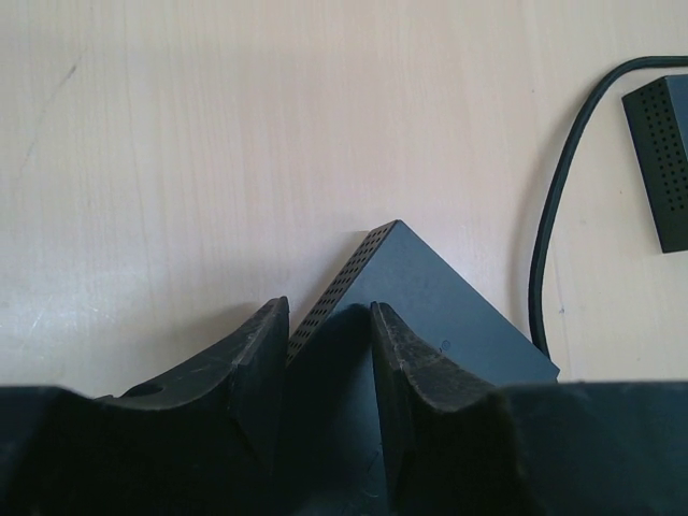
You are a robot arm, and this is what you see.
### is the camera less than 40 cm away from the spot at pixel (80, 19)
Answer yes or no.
Yes

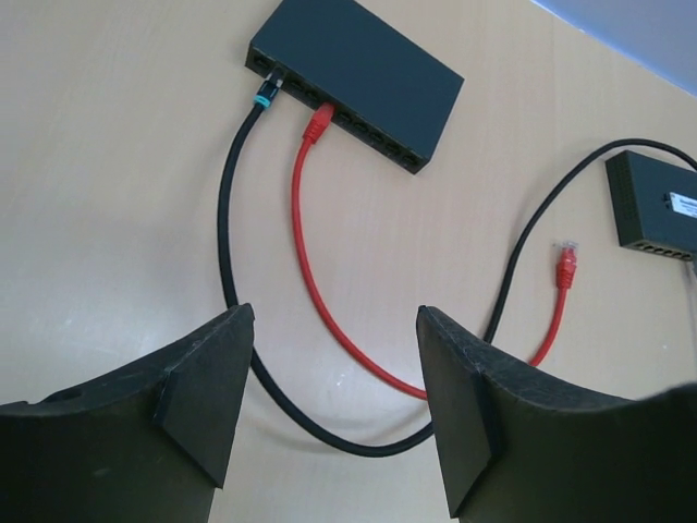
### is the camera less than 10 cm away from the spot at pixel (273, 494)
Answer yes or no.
No

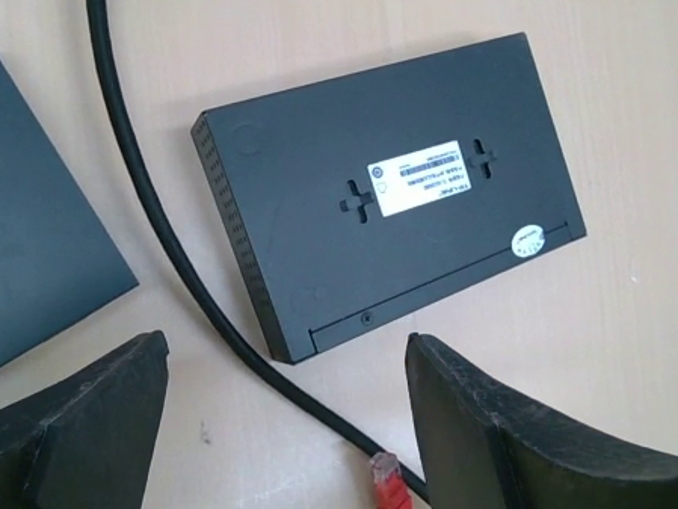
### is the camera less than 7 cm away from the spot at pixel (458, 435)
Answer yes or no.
No

